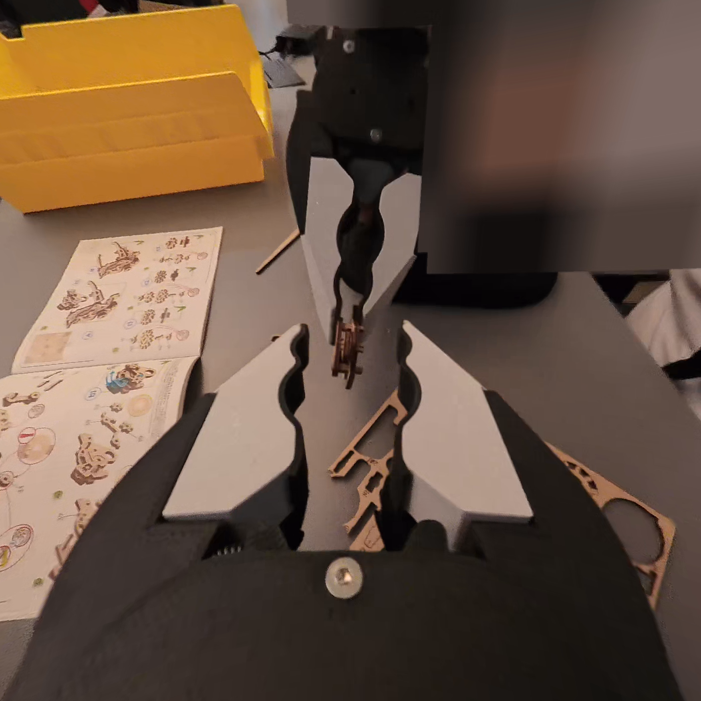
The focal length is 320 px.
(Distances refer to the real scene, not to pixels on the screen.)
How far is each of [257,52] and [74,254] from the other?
1.128 ft

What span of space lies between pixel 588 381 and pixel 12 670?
36.1 centimetres

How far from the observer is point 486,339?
0.24 metres

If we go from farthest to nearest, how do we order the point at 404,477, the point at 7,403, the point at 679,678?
the point at 7,403, the point at 679,678, the point at 404,477

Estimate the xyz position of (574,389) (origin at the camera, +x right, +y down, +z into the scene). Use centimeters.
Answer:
(15.4, 2.7, 21.9)

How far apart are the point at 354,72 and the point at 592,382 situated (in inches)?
9.44

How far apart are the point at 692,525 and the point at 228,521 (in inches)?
9.74

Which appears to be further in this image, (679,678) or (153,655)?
(679,678)

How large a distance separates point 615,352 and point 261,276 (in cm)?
28.9

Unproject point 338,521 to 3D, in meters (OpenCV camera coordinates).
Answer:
(-0.007, 0.098, 0.183)

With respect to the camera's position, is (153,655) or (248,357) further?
(248,357)

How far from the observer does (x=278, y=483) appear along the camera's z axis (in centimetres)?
6.9

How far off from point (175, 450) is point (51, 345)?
265 millimetres

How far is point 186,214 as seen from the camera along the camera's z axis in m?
0.34

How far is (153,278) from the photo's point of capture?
294mm

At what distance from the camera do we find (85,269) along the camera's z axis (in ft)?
1.00

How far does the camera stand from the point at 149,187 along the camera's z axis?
35.3 cm

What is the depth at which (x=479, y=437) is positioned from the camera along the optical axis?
7.8cm

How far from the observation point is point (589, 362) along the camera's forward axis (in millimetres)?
230

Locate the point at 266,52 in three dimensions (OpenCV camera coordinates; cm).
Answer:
(-16.3, -57.5, 63.2)

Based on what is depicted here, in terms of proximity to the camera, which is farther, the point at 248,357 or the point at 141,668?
the point at 248,357

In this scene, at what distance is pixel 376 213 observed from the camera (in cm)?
18.2

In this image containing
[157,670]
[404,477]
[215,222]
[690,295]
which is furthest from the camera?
[215,222]
